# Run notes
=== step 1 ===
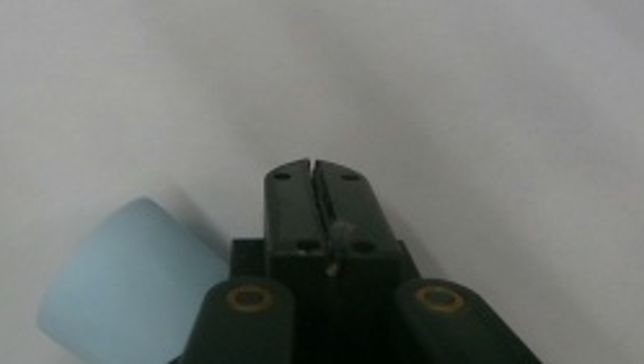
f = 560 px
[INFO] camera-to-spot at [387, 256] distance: 7.6 cm
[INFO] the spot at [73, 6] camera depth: 13.4 cm
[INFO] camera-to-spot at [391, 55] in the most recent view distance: 13.9 cm
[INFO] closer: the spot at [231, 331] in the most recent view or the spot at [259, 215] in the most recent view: The spot at [231, 331] in the most recent view
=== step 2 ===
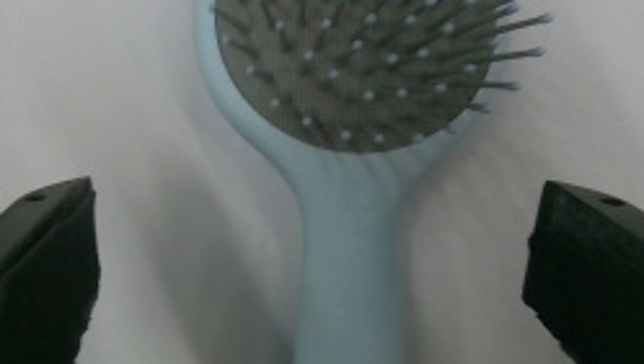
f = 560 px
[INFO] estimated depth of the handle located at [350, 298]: 12.6 cm
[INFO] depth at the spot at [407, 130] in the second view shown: 12.3 cm
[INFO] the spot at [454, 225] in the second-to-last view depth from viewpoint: 12.9 cm
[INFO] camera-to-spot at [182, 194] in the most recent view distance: 13.6 cm
